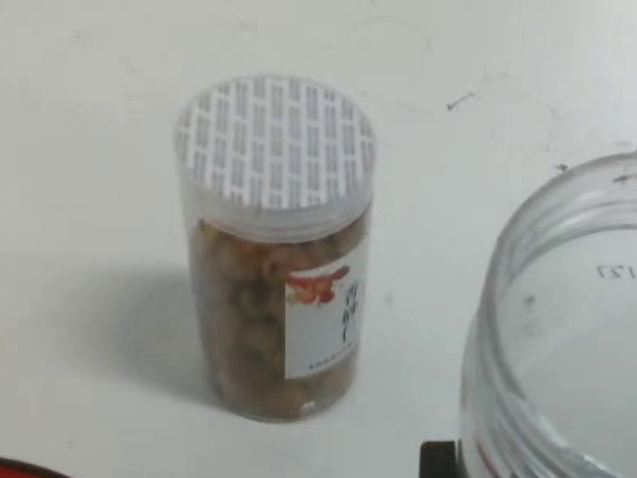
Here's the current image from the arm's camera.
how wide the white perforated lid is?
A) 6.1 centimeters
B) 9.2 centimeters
A) 6.1 centimeters
